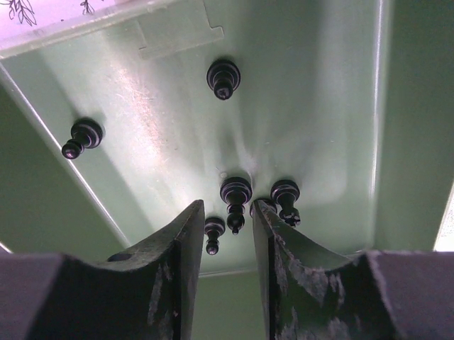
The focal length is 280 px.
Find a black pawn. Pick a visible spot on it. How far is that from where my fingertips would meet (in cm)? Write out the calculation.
Where the fingertips would meet: pixel (226, 209), depth ~ 14.9 cm
Black pawn: pixel (213, 232), depth ~ 18.5 cm
Ahead = object depth - fingertip depth = 18.5 - 14.9 = 3.6 cm
Right of the fingertips ~ -0.9 cm
Down from the fingertips ~ 2.0 cm
Straight-line distance = sqrt(ahead**2 + right**2 + down**2) = sqrt(3.6**2 + (-0.9)**2 + 2.0**2) = 4.2 cm
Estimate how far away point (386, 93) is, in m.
0.132
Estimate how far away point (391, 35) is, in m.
0.117
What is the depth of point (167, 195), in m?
0.178
